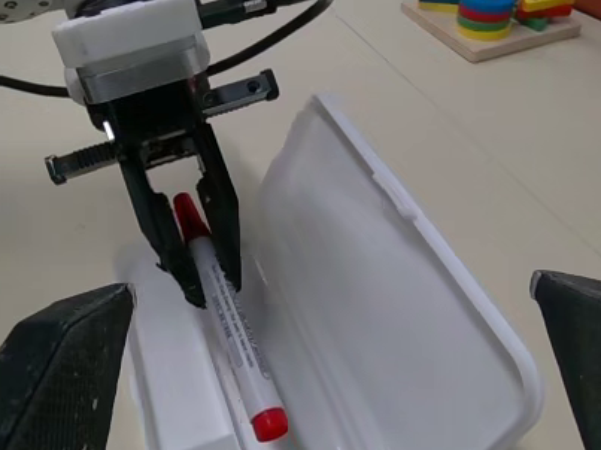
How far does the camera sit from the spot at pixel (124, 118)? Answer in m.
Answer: About 0.247 m.
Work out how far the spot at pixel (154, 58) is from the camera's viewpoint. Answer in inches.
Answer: Somewhere near 8.1 in.
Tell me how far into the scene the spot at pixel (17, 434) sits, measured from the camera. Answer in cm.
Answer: Estimated at 5.9 cm.
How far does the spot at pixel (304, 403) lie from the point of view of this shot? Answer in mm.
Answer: Its depth is about 274 mm.
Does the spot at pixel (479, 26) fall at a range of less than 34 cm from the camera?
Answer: No
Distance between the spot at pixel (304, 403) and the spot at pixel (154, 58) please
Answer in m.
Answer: ~0.167 m
